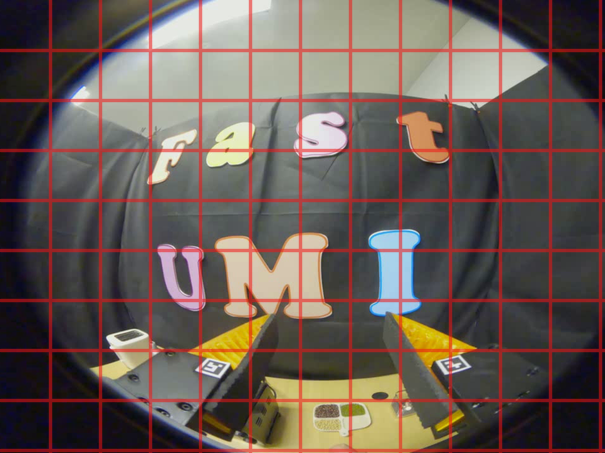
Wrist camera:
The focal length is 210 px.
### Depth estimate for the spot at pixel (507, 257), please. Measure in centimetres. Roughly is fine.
Around 46cm.

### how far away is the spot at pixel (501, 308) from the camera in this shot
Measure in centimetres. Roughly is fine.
Around 43cm.

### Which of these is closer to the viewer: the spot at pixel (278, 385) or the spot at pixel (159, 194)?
The spot at pixel (278, 385).

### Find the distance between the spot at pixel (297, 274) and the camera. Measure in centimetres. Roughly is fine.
Around 61cm.

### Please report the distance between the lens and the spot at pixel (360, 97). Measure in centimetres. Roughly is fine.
Around 71cm.

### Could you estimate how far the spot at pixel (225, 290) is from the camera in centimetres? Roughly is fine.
Around 66cm.

